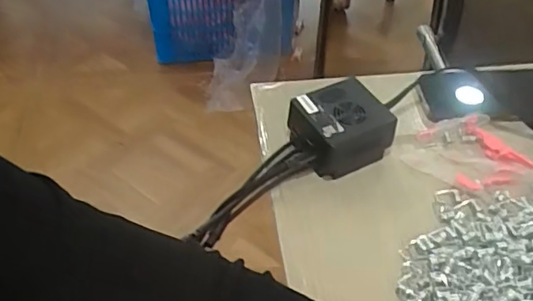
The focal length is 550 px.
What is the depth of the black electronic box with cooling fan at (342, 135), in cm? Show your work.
Edge pixels: (294, 143), (383, 104)
Real size ~ 9.4 cm
Size in pixels = sqrt((383 - 294)**2 + (143 - 104)**2) = 97 px
Depth = focal length * real size / size in pixels = 550 * 9.4 / 97 = 53.3 cm
